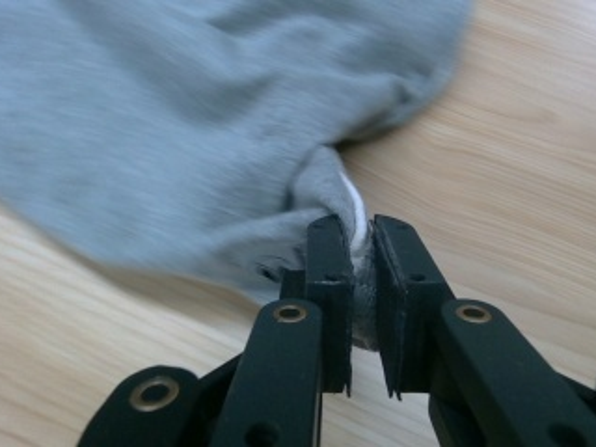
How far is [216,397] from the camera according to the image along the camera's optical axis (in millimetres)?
63

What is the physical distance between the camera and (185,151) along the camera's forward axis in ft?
0.56

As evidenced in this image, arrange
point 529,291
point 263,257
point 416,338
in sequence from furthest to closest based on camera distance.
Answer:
point 529,291 → point 263,257 → point 416,338

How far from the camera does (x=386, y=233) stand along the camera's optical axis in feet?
0.32

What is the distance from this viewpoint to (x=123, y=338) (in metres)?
0.15

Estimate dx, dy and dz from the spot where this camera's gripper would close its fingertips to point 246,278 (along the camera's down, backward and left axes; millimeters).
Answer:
(12, -29, 33)

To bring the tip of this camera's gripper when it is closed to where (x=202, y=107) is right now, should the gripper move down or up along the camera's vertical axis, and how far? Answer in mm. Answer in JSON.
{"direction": "up", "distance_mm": 57}

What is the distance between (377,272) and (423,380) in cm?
2.7

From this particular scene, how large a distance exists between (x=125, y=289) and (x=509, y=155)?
0.18 meters

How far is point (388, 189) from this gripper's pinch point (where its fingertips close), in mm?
72

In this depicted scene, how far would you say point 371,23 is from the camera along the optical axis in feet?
0.65

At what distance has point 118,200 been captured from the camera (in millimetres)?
161

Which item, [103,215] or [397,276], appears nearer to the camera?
[397,276]

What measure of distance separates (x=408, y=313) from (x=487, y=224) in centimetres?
11.3

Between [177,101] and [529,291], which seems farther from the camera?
[177,101]

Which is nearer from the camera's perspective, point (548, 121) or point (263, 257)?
point (263, 257)

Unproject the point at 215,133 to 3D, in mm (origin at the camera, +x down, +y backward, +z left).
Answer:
(-39, -175, 35)

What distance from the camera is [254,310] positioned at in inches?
5.80

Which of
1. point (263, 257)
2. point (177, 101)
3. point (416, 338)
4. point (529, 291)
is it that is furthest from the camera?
point (177, 101)

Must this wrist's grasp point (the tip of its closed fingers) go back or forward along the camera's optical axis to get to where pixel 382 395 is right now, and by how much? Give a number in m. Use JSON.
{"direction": "forward", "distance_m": 0.028}

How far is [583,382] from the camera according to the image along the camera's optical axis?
0.14 metres

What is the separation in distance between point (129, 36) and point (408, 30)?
0.13 meters

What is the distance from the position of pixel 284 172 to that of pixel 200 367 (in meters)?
0.08

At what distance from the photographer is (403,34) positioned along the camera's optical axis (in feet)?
0.65

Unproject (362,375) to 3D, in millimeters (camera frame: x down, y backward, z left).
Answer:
(54, -143, -23)

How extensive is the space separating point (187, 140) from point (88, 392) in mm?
101

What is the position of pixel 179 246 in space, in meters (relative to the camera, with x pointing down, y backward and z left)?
(0.008, -0.143, 0.041)
